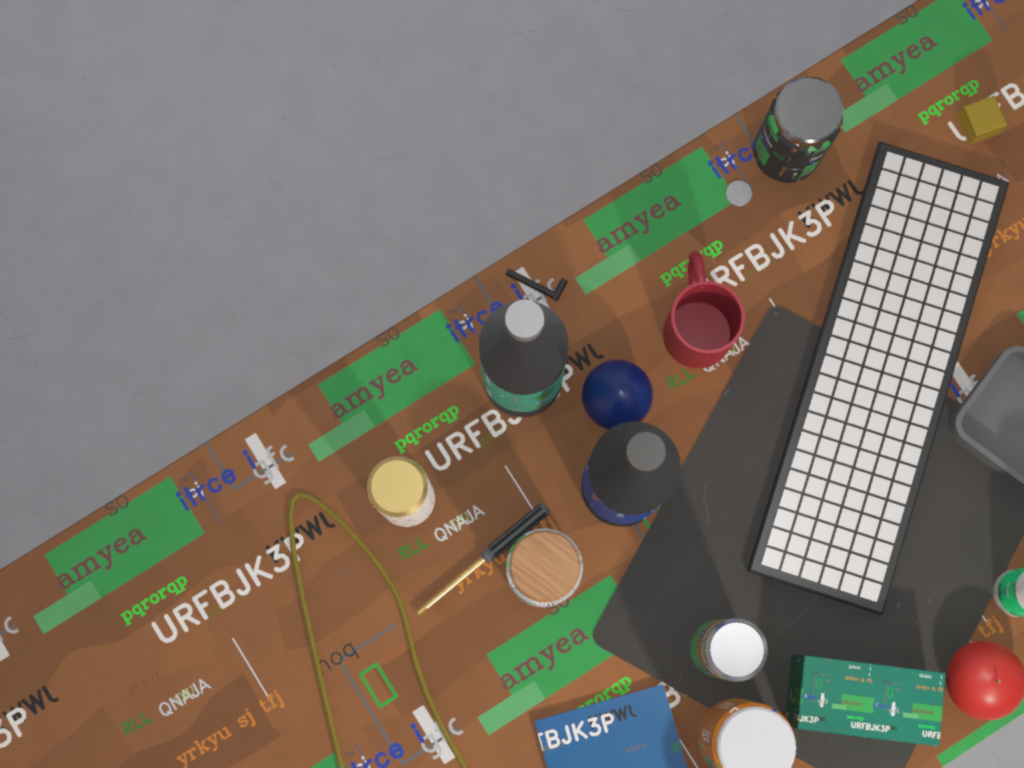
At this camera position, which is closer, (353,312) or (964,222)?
(964,222)

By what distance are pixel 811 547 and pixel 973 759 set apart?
0.742 meters

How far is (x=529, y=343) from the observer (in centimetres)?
132.6

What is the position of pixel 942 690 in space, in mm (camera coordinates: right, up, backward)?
(380, -271, -1480)

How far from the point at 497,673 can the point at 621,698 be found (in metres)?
0.117

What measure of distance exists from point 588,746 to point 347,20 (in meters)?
1.158

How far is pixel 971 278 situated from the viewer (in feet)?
5.229

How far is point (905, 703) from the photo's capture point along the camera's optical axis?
147.8cm

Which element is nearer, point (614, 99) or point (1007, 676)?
point (1007, 676)

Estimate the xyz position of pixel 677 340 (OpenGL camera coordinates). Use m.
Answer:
(0.150, 0.040, -1.523)

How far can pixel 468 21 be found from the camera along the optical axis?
228.8 centimetres

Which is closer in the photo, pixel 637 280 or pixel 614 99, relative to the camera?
pixel 637 280

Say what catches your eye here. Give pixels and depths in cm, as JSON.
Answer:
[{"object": "can", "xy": [401, 491], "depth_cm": 144.5}, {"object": "bottle", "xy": [523, 357], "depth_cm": 136.5}]

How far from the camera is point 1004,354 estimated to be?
1.572m

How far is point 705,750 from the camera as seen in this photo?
148.8 cm

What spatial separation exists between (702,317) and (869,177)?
211mm

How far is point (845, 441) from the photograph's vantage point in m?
1.567

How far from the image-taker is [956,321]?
5.198ft
